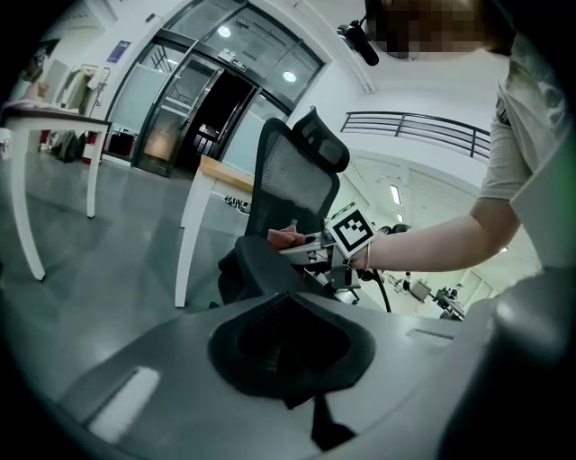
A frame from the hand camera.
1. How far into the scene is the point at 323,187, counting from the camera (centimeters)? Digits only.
63.2
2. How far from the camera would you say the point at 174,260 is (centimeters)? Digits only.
80.7
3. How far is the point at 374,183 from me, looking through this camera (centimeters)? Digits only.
418.1
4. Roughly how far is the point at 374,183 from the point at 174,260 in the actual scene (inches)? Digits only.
213.9
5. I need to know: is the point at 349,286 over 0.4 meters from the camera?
no
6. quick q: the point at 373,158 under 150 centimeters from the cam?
no
